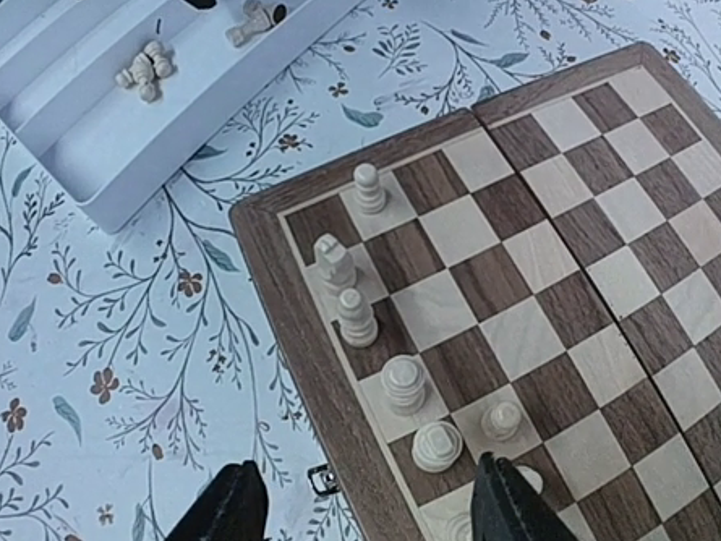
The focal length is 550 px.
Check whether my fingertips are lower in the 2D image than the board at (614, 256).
Yes.

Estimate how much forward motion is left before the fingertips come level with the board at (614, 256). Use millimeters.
About 152 mm along the axis.

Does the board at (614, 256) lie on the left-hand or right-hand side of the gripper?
Going by the photo, right.

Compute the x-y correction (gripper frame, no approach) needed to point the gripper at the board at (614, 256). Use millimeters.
Move the gripper 125 mm to the right and 43 mm down.

